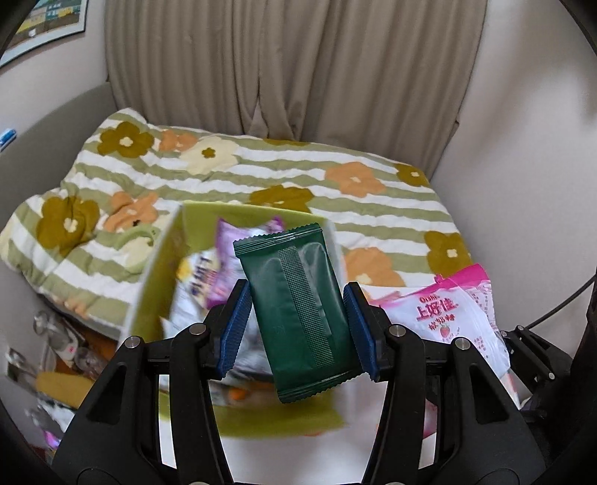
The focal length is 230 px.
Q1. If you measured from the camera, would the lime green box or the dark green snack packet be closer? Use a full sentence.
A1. Comparing how far the lime green box and the dark green snack packet are from the camera, the nearer is the dark green snack packet.

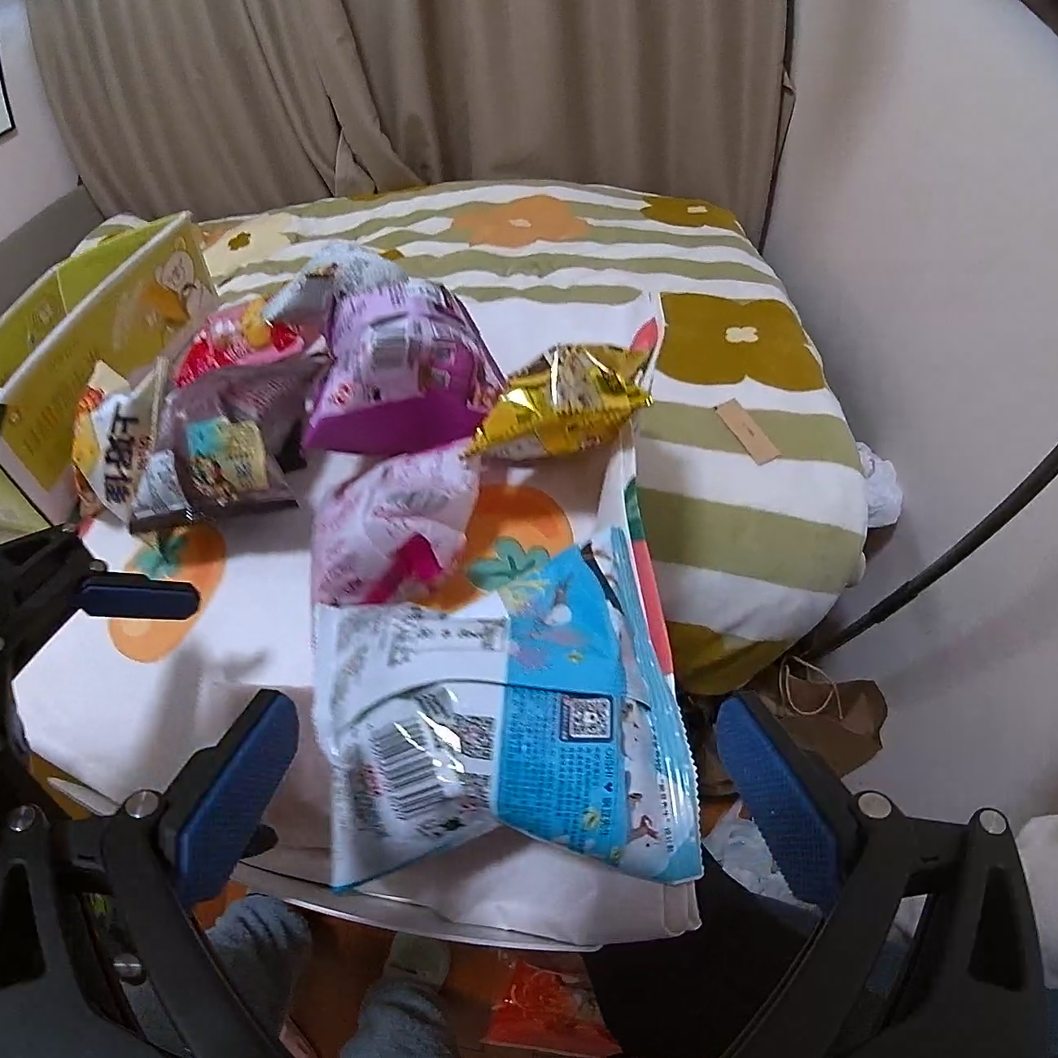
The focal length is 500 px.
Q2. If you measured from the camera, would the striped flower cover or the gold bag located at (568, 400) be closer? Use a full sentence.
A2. Comparing how far the striped flower cover and the gold bag located at (568, 400) are from the camera, the nearer is the gold bag.

